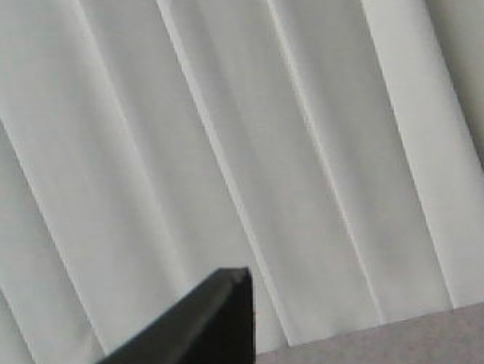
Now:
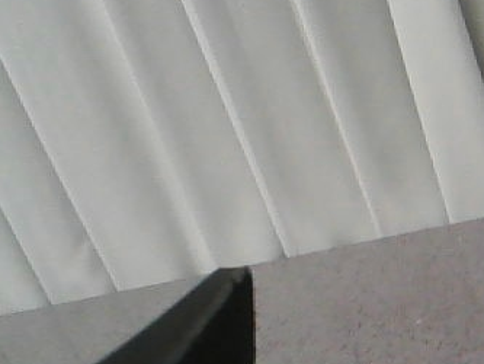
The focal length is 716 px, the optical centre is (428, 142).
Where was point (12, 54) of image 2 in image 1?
[32, 145]
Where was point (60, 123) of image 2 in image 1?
[73, 212]
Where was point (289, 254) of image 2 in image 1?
[292, 343]
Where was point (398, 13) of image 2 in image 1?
[402, 101]
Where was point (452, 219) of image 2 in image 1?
[455, 303]
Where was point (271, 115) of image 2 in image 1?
[278, 202]
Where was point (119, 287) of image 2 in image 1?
out of view
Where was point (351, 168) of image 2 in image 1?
[355, 253]
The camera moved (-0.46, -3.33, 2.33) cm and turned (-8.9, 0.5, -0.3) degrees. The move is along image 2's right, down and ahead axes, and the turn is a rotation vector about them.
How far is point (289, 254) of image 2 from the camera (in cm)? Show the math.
In image 1: (292, 343)
Lens distortion: small
Without the rotation = (292, 343) rotated by (8.9, -0.5, 0.3) degrees = (289, 227)
Shift in y = 227 - 254 = -27 px
Pixels from centre = 227 - 142 = 85 px
Depth = (focal length * move down - pixels from centre * move ahead) / shift = (716 * (-3.33) - 85 * 2.33) / (-27) = (-2384.28 - 198.05) / (-27) = -2582.33 / (-27) = 95.6 cm
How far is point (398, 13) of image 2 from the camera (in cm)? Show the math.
In image 1: (402, 101)
Lens distortion: small
Without the rotation = (402, 101) rotated by (8.9, -0.5, 0.3) degrees = (396, -13)
Shift in y = -13 - 13 = -26 px
Pixels from centre = -13 - 142 = -155 px
Depth = (focal length * move down - pixels from centre * move ahead) / shift = (716 * (-3.33) - (-155) * 2.33) / (-26) = (-2384.28 - (-361.15)) / (-26) = -2023.13 / (-26) = 77.8 cm
